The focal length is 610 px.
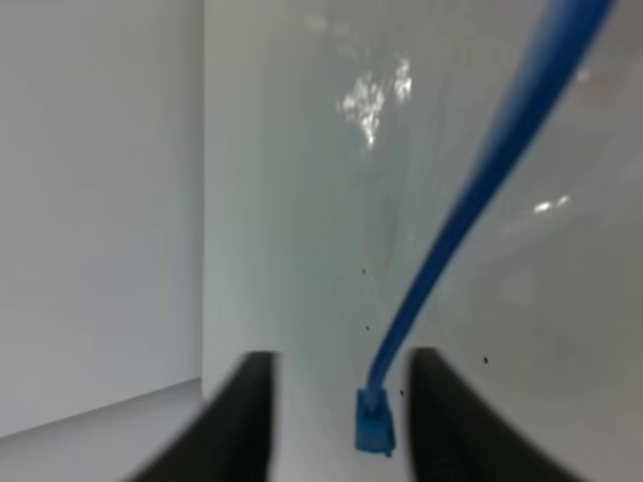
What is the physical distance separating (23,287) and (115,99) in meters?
0.16

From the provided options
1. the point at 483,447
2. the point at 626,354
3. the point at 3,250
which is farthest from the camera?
the point at 3,250

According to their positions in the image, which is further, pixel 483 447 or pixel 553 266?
pixel 553 266

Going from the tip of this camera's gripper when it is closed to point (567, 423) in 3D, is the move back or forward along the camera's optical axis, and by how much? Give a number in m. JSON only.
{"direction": "forward", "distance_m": 0.045}

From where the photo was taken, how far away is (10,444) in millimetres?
608

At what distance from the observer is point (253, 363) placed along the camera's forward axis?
11.4cm

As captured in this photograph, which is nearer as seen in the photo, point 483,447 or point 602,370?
point 483,447

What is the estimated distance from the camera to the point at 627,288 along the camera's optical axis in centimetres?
14.5

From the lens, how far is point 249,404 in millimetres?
97

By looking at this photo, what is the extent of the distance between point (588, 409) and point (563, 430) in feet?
0.04

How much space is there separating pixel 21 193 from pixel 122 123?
8.6 cm

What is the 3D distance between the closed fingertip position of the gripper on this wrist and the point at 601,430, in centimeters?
7.9

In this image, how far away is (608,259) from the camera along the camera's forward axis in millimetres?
147

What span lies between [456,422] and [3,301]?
0.46m

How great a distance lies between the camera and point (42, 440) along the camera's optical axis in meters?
0.62

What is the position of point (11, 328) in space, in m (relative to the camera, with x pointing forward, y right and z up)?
(0.480, -0.246, -0.066)

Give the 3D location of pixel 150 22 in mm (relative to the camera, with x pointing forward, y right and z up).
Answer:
(428, -123, 155)

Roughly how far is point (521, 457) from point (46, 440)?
64.2 centimetres

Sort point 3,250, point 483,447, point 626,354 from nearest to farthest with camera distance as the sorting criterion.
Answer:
point 483,447, point 626,354, point 3,250

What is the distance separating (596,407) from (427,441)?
0.07 metres

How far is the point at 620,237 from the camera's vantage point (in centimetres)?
14.3

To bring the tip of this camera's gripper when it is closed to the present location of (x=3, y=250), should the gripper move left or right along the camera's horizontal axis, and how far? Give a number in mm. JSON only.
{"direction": "left", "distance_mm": 238}

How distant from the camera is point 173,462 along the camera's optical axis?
0.272ft

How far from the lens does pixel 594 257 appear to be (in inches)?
5.90

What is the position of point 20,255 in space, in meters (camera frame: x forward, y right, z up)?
(0.456, -0.227, -0.008)

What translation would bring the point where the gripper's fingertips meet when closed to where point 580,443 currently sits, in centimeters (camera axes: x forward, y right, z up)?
(4.2, 6.5, -2.4)
